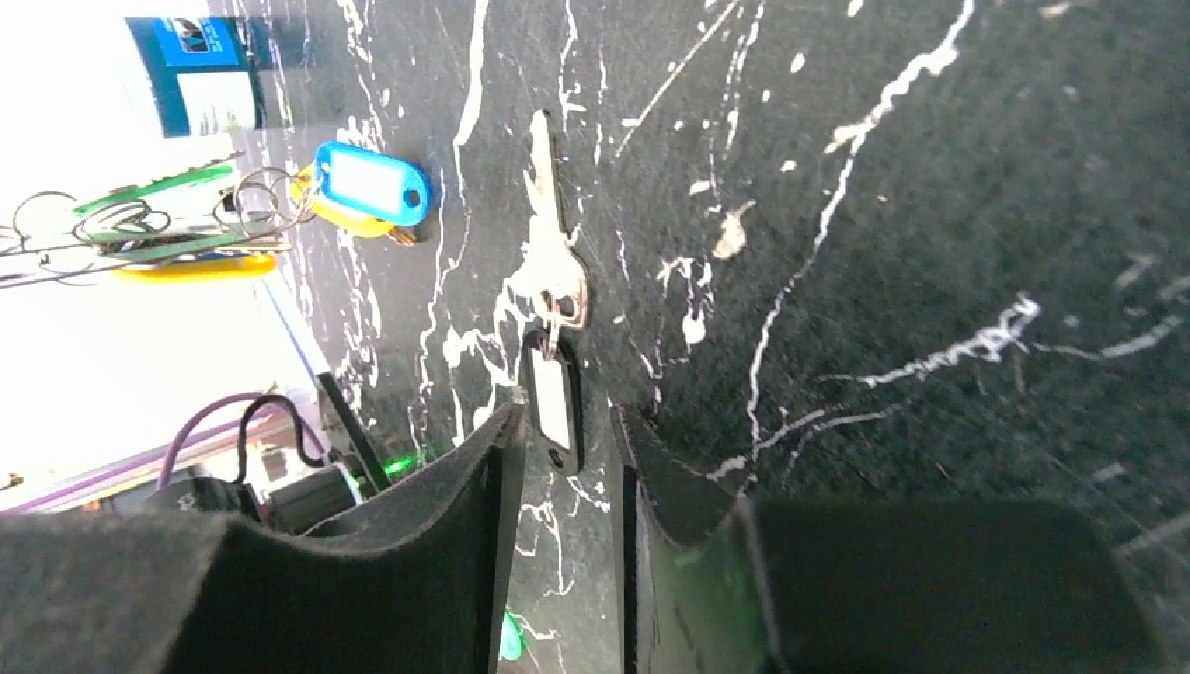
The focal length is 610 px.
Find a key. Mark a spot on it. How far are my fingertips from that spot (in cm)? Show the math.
Where the fingertips would meet: at (563, 415), depth ≈ 14.9 cm
Key: at (556, 267), depth ≈ 15.7 cm
Forward = object depth - fingertip depth = 15.7 - 14.9 = 0.8 cm
Right of the fingertips ≈ -0.2 cm
Down from the fingertips ≈ -3.7 cm
Straight-line distance = √(forward² + right² + down²) = √(0.8² + (-0.2)² + (-3.7)²) = 3.8 cm
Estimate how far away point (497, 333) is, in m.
0.197
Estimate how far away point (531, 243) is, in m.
0.164
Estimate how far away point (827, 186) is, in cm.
9.2
